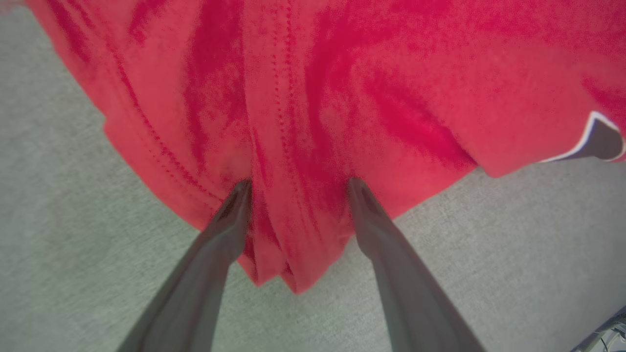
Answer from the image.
I'd like the distance from the camera to point x=447, y=190. (Unit: cm) Leave out the unit.
12.5
What's the depth to point x=207, y=248 in cm? Leave out the unit.
6.9
Calculate the distance from point x=395, y=151 to point x=515, y=282. (Unit: cm) Leave out the unit.
12.3
